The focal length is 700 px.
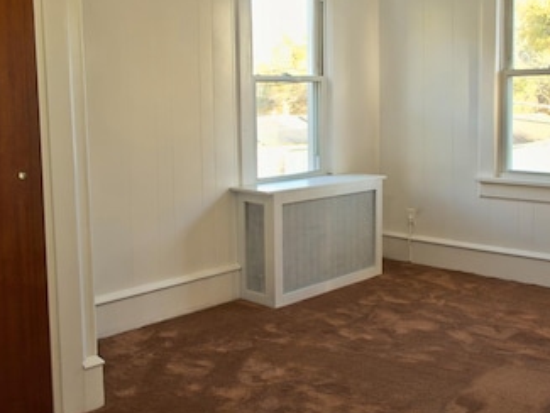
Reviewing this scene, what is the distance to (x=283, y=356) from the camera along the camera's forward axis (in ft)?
11.7

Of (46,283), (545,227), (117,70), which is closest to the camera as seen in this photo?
(46,283)

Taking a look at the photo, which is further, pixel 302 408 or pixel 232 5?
pixel 232 5

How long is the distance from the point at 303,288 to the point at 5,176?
2243 millimetres

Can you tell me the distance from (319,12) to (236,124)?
1.17 m

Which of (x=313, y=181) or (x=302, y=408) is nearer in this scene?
(x=302, y=408)

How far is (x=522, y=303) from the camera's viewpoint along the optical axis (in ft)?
14.0

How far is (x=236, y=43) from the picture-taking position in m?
4.34

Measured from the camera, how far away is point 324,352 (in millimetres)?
3590

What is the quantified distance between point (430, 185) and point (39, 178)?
3171 millimetres

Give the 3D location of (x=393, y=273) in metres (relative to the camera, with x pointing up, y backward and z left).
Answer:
(-0.48, -5.08, -0.87)

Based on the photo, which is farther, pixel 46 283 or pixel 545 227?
pixel 545 227

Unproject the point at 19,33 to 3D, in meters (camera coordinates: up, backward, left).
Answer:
(0.66, -2.68, 0.97)

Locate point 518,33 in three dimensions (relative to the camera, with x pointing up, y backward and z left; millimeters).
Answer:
(1181, -4609, -1662)

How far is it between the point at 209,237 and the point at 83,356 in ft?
4.99

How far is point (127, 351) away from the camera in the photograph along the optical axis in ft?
12.1

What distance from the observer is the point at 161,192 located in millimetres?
4108

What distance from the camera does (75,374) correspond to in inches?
117

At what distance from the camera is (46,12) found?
2730 millimetres

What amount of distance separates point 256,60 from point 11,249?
2.32 meters

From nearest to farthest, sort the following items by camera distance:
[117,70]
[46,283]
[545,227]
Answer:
[46,283]
[117,70]
[545,227]

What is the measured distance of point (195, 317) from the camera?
4.20 metres

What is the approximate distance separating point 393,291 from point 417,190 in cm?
100
